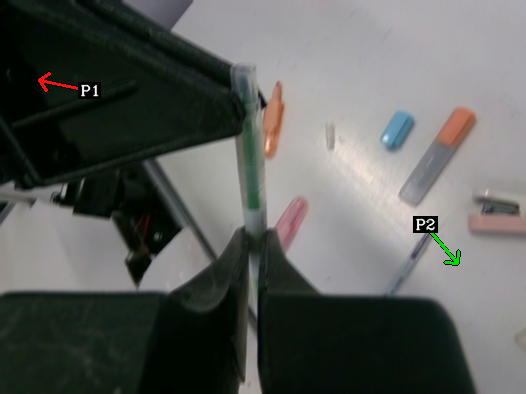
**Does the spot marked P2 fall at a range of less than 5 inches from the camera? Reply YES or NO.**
NO

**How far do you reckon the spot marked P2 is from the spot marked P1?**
approx. 14.6 inches

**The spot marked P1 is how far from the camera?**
approx. 4.4 inches

